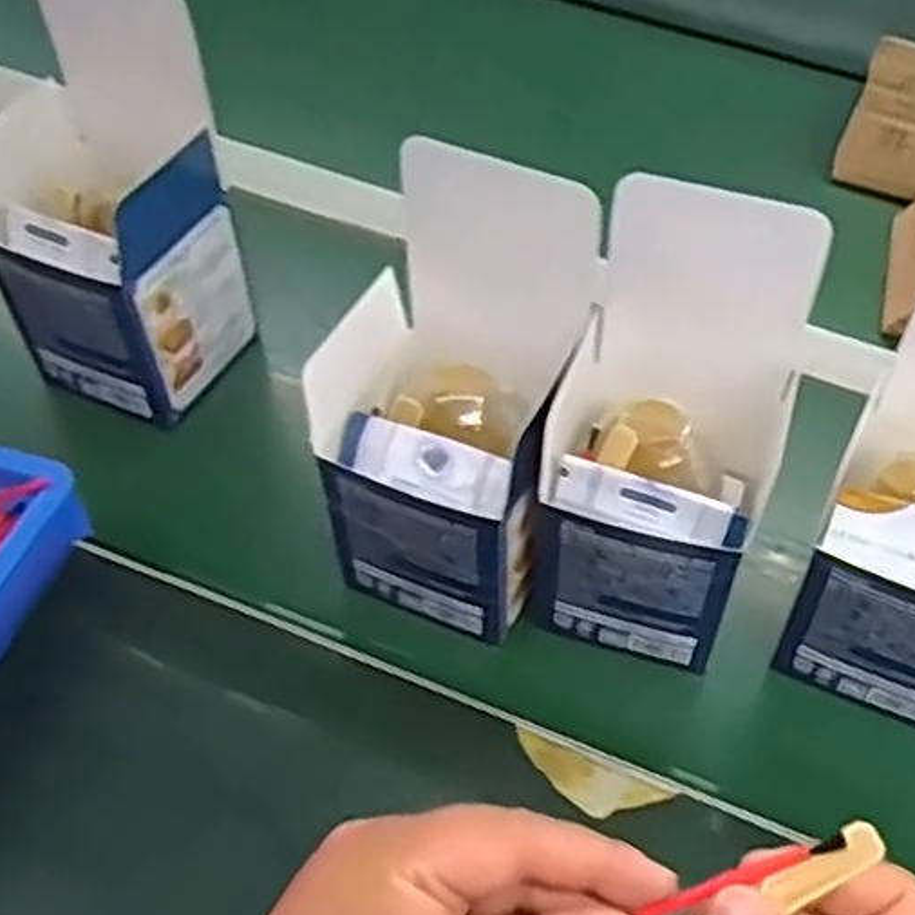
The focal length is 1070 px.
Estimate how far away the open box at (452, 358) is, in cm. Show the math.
Opposite edges: (491, 156), (385, 600)
Physical size ≈ 18.6 cm
Size in pixels = sqrt((491 - 385)^2 + (600 - 156)^2) = 456 px
Depth = focal length * physical size / size in pixels = 1070 * 18.6 / 456 = 43.6 cm
